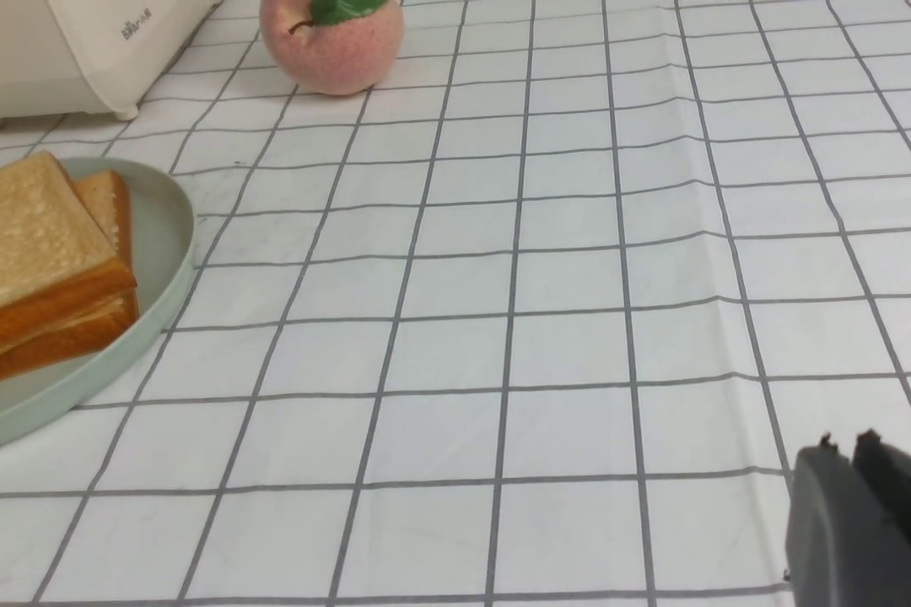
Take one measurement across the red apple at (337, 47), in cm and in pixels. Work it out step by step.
Real span ≈ 7.2 cm
Endpoints: (266, 47), (398, 47)
Span in pixels = 398 - 266 = 132 px
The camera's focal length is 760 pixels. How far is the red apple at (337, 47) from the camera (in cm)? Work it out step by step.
Depth = focal length × real span / span in pixels = 760 × 7.2 / 132 = 41.5 cm
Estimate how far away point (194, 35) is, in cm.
55.5
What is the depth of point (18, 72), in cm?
40.6
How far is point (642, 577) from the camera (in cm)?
22.9
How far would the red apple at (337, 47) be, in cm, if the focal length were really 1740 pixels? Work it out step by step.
Depth = focal length × real span / span in pixels = 1740 × 7.2 / 132 = 94.9 cm
